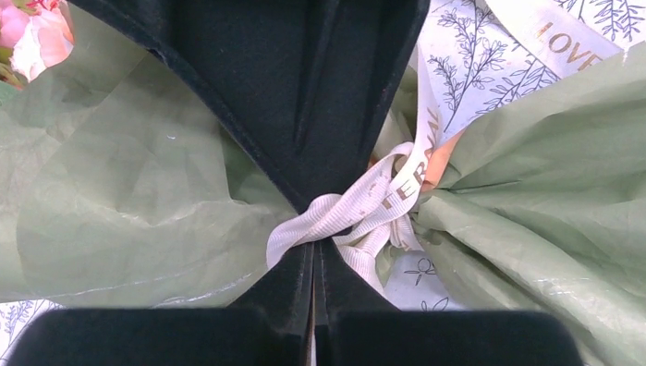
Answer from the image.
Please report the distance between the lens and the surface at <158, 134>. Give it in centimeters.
16.0 cm
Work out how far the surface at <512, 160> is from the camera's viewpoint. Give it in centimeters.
14.5 cm
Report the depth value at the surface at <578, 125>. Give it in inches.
5.1 in
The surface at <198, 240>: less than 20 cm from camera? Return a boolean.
true
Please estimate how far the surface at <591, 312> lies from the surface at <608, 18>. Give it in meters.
0.144 m
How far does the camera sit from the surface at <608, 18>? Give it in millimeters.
185 mm
